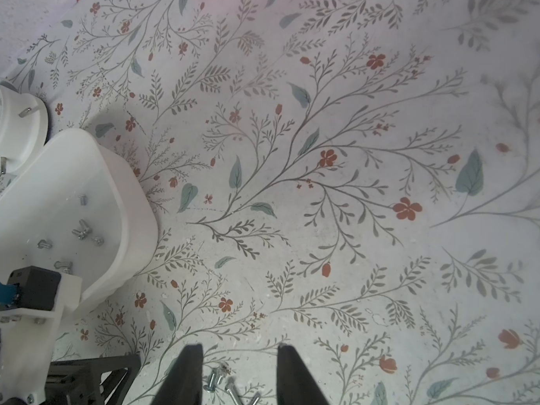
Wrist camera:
Camera distance of the round white clock?
Somewhere near 339 millimetres.
Please say if the screw at (255,398) is on the left or right of the tool.
Pretty sure it's right.
Determine the left-right offset of the round white clock from the fingertips.
Roughly 308 millimetres to the left for the round white clock.
At what distance from the camera does the screw at (255,398) appear?
Its depth is about 238 millimetres.
